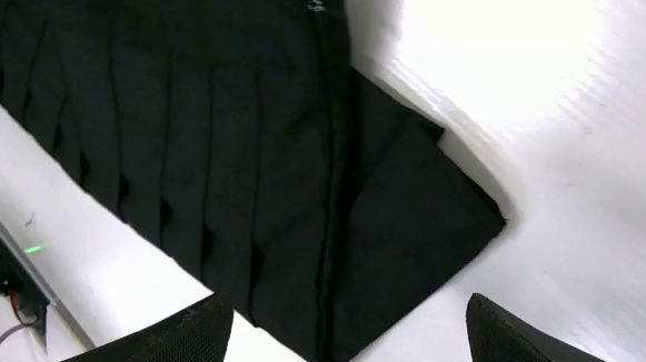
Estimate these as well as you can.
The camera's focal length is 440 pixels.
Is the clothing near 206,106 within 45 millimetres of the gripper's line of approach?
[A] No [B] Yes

A

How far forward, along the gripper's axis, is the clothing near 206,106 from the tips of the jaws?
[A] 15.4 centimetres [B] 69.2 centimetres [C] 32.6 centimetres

A

